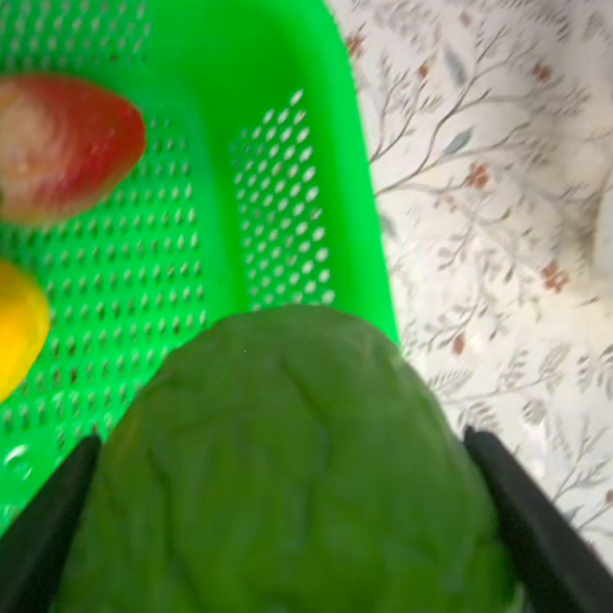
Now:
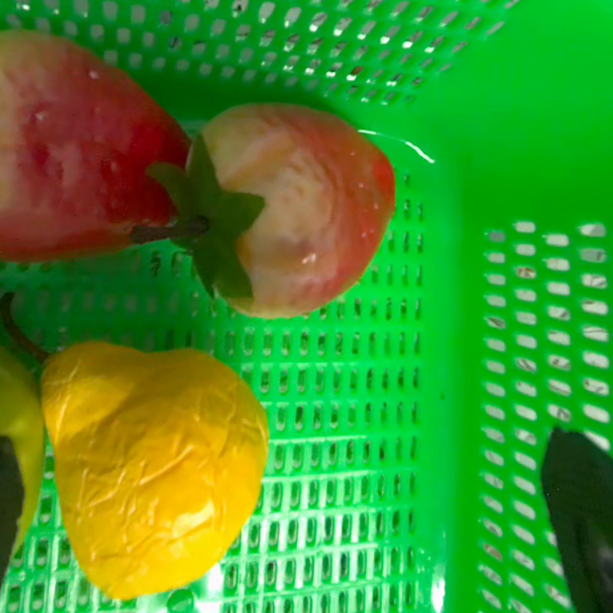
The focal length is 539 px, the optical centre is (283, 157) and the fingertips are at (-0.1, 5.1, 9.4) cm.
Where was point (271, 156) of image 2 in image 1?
out of view
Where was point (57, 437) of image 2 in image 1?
out of view
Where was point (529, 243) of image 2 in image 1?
[247, 144]
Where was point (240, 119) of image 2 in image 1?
out of view
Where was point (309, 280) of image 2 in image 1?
[40, 182]
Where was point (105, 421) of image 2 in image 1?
out of view
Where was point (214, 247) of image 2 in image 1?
out of view
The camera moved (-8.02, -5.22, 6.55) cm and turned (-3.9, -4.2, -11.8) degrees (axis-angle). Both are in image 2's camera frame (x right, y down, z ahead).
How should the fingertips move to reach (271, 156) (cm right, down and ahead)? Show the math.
Match in image 1: out of view, so can't triangulate
Depth by eye ≈ 14.0 cm
Right of the camera = (x - centre x) · depth / focal length = (271 - 283) · 14.0 / 539 = -0.3 cm
Down from the camera = (y - centre y) · depth / focal length = (156 - 157) · 14.0 / 539 = 0.0 cm
From the fingertips = (right, down, depth) - fingertips = (-0.3, 0.0, 14.0) - (-0.1, 5.1, 9.4) = (-0.2, -5.1, 4.6) cm
Between the fingers? no
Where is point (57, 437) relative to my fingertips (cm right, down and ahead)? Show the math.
Match in image 1: out of view, so can't triangulate
Depth by eye ≈ 13.5 cm
Right of the camera ≈ -5.7 cm
Down from the camera ≈ 6.6 cm
From the fingertips = (right, down, depth) - fingertips = (-5.7, 6.6, 13.5) - (-0.1, 5.1, 9.4) = (-5.6, 1.5, 4.1) cm
Between the fingers? no
